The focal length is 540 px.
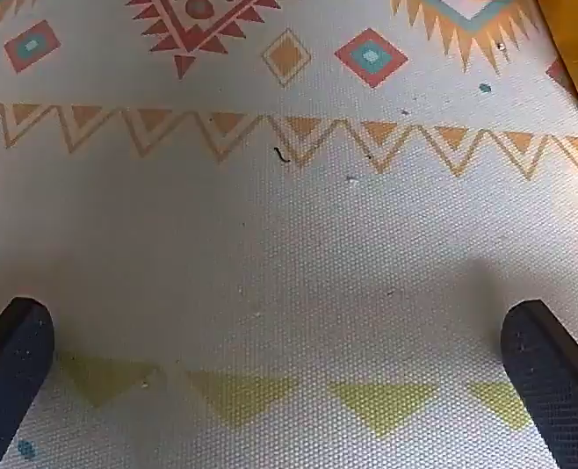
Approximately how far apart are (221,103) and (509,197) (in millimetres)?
83

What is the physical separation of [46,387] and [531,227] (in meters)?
0.12

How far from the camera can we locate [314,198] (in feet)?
0.44

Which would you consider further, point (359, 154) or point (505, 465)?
point (359, 154)

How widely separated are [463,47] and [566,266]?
0.08 metres

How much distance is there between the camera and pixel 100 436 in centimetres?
10.6

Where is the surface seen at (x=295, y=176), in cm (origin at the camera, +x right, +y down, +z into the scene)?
(0.2, -1.5, 13.7)

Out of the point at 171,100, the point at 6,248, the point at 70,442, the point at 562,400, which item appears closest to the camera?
the point at 562,400

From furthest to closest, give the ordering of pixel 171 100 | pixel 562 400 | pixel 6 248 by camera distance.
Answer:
pixel 171 100, pixel 6 248, pixel 562 400

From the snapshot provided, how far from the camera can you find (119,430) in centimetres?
10.7

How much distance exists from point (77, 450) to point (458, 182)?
113 mm

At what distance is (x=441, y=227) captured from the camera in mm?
130

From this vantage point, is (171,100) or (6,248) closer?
(6,248)

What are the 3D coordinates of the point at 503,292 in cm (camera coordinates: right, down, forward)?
(5.1, 1.5, 12.2)

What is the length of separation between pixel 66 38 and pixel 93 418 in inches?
4.79

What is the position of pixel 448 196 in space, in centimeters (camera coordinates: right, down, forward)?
(4.1, -0.9, 13.5)

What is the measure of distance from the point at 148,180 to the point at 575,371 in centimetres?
10.8

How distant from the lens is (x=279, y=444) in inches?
4.21

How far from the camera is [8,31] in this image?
0.16 m

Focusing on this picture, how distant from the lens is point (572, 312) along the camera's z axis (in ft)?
0.39

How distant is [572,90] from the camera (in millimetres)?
152

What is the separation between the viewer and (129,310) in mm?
119

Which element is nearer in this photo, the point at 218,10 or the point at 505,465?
the point at 505,465
